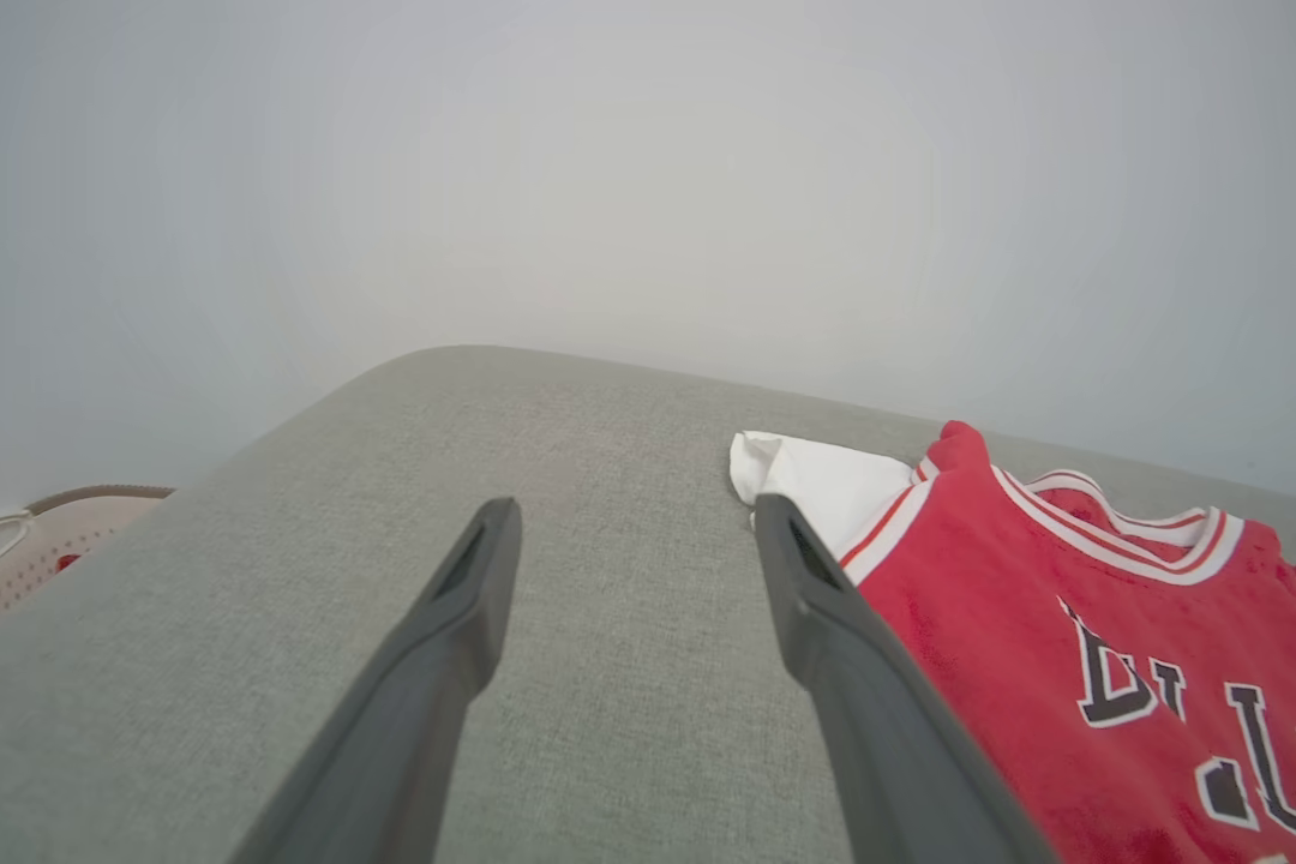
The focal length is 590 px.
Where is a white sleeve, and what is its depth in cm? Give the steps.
Position in the image: (845, 484)
Edges: (731, 478), (884, 512)
Apparent span = √((884 - 731)² + (512 - 478)²) = 157 px
Actual span ≈ 8.6 cm
Depth = focal length × actual span / apparent span = 590 × 8.6 / 157 = 32.3 cm
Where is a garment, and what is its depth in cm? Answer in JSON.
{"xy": [1175, 676], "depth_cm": 24.5}
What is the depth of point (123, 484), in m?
0.753
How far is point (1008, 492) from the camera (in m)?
0.327
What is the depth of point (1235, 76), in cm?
45.5
